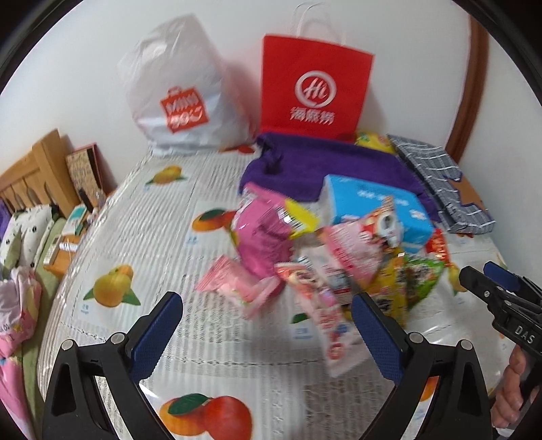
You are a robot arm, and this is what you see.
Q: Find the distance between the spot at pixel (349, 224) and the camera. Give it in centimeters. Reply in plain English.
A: From the lens, the spot at pixel (349, 224) is about 20.3 cm away.
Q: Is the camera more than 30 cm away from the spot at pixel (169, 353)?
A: no
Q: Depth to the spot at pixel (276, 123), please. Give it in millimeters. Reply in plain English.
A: From the lens, the spot at pixel (276, 123) is about 419 mm away.
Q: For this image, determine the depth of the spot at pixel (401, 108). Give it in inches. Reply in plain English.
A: In this image, the depth of the spot at pixel (401, 108) is roughly 17.5 in.
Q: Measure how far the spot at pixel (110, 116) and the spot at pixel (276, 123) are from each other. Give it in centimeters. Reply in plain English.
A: The vector from the spot at pixel (110, 116) to the spot at pixel (276, 123) has a length of 52.2 cm.
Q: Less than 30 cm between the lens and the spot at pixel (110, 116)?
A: no
